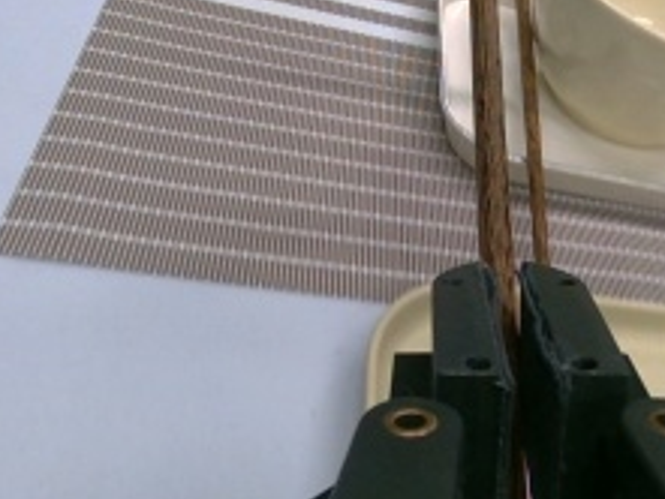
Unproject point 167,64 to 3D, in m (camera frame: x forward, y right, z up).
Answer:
(0.274, -0.063, 0.072)

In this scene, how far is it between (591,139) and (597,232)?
0.055 metres

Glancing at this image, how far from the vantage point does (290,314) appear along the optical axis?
20.7 centimetres

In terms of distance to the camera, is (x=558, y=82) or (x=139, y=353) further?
(x=558, y=82)

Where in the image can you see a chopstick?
[491, 178]

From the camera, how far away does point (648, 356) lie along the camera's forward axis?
0.694ft

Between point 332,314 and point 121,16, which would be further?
point 121,16

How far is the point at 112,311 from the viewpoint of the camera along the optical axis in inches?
7.87

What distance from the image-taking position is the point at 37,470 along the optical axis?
0.169m

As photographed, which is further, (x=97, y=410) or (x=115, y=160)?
(x=115, y=160)

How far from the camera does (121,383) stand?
0.186 metres

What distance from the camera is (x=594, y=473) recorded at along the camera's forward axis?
0.073 meters

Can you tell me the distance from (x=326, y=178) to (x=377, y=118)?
0.044m

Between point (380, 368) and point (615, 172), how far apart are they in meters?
0.153

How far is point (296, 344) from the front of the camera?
20.0 cm

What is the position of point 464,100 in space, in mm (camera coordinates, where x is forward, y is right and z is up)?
(288, 59, 66)

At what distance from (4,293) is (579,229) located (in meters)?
0.197

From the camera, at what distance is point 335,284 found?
217 mm
